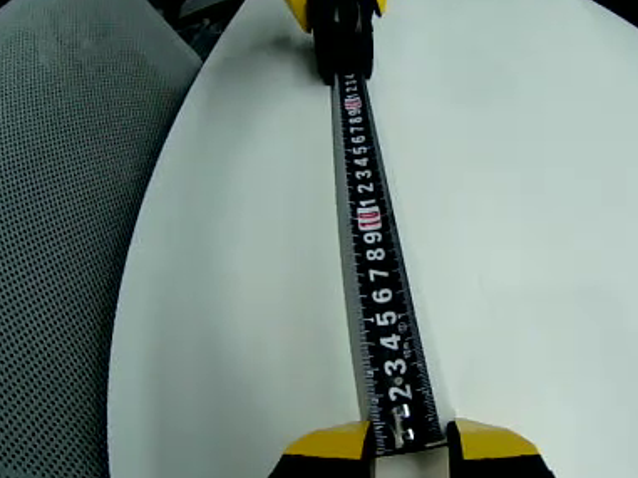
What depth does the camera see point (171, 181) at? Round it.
Depth: 24 centimetres.
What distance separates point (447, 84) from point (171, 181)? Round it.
My estimate is 21 centimetres.
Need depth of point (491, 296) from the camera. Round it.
That's 14 centimetres.
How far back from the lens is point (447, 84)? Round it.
Estimated at 24 centimetres.
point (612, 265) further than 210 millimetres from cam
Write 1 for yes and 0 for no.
0
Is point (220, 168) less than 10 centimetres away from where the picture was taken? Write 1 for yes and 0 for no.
0
